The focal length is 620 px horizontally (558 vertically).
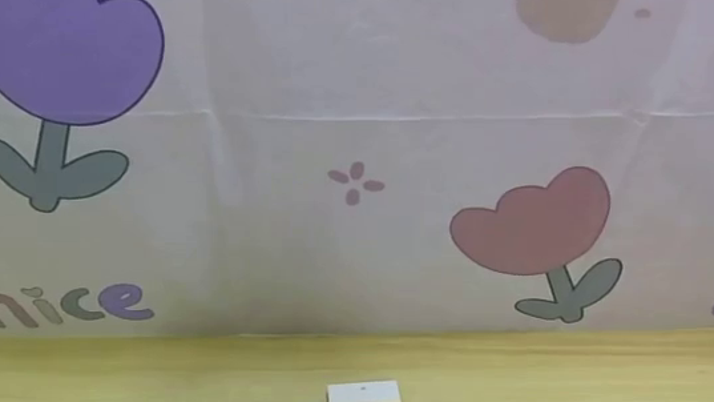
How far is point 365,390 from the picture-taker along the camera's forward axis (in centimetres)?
58.9

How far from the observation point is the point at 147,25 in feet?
1.54

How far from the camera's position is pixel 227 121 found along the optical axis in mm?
515

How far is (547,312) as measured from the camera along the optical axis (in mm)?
698

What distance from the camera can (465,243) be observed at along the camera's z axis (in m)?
0.62

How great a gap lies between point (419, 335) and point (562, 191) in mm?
232

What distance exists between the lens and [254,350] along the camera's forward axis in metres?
0.66

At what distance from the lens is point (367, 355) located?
652 mm

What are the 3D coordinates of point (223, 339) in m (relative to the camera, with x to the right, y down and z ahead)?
(-0.152, 0.174, 0.678)

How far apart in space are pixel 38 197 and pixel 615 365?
1.972 ft

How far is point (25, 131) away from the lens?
502 mm

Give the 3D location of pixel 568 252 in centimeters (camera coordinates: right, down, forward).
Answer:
(21.3, 5.9, 63.9)

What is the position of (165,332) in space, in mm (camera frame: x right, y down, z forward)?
(-218, 164, 671)

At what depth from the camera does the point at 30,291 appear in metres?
0.62

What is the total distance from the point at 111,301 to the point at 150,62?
298mm
